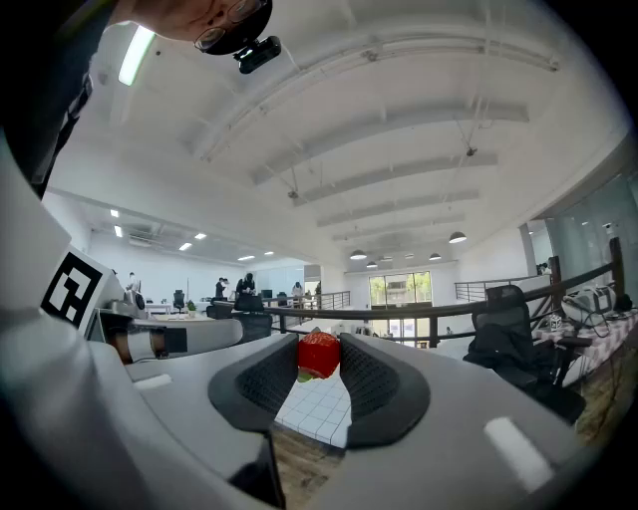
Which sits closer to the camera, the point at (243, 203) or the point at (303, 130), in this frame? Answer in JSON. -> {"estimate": "point at (303, 130)"}
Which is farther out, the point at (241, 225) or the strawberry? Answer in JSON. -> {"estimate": "point at (241, 225)"}
